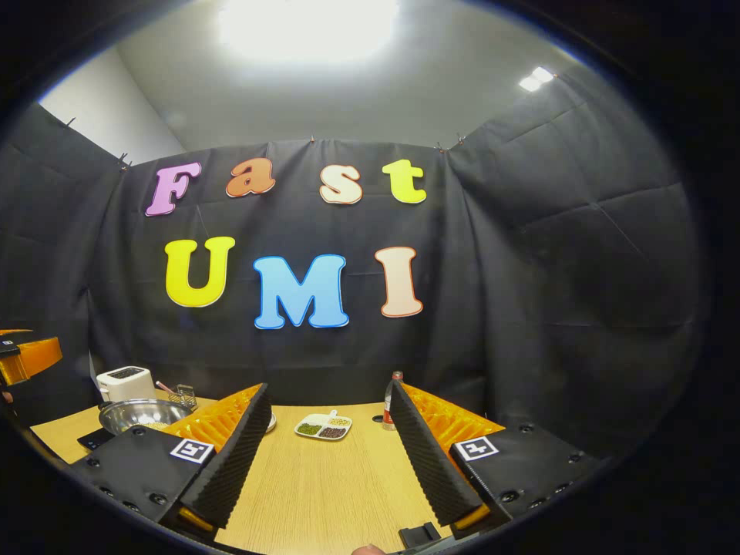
From the camera, how far is point (278, 345)? -> 0.836 m
closer one? point (398, 136) / point (257, 323) -> point (257, 323)
Point (461, 119) or point (476, 284): which one is farther away from the camera? -> point (461, 119)
How far is point (312, 223) from me, looking through this camera? -> 0.962 m
How far is point (227, 162) from where the picture was taken? -> 0.943 m
